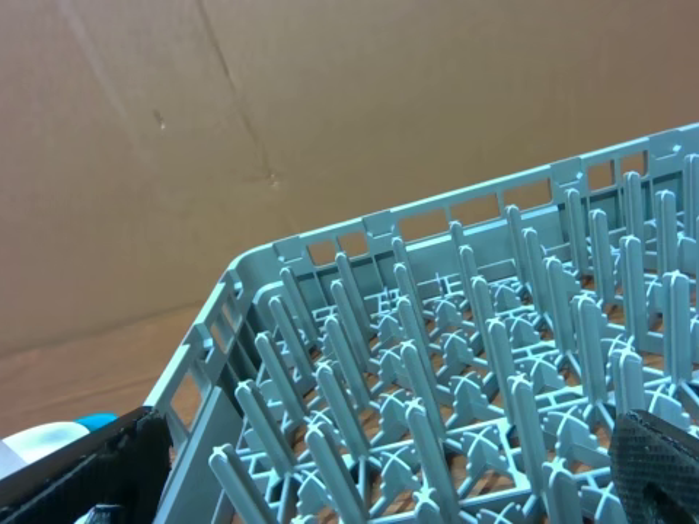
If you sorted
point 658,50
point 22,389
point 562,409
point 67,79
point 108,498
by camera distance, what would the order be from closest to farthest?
point 108,498 → point 562,409 → point 658,50 → point 67,79 → point 22,389

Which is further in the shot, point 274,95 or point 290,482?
point 274,95

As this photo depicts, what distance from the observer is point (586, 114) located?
54.1cm

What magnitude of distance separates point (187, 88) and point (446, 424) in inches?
18.40

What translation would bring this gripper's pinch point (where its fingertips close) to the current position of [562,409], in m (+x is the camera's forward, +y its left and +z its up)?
(0.204, -0.132, -0.063)

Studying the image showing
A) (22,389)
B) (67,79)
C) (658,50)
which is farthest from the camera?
(22,389)

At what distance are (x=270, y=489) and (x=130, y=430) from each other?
26.3cm

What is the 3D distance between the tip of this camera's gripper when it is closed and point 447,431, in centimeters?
24.6

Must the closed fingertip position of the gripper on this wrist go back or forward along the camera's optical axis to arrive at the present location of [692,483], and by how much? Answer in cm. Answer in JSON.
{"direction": "back", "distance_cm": 2.8}

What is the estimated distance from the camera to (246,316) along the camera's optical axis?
0.45m

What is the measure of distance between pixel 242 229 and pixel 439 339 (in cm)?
32.7

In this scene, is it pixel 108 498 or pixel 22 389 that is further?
pixel 22 389

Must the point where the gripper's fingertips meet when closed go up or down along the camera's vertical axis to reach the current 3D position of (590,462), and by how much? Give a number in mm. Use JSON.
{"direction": "down", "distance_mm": 79}

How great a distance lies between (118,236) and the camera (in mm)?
653

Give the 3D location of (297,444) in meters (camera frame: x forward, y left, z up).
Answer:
(0.369, 0.039, -0.141)

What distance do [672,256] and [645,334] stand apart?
0.09 metres

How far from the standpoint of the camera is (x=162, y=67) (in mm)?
554

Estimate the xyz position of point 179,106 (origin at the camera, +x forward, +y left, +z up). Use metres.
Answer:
(0.572, 0.198, 0.183)

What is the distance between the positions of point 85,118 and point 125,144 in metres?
0.05

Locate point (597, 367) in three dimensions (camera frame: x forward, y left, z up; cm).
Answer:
(28.3, -15.5, -6.6)

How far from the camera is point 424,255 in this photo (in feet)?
1.56

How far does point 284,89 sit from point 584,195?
1.149 ft

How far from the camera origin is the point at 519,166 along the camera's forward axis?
57.4cm

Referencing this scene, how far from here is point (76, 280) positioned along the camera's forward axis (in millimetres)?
686

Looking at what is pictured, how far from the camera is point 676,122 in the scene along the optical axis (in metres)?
0.54

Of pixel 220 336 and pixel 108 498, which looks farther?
pixel 220 336

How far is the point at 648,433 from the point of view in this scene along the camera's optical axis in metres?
0.08
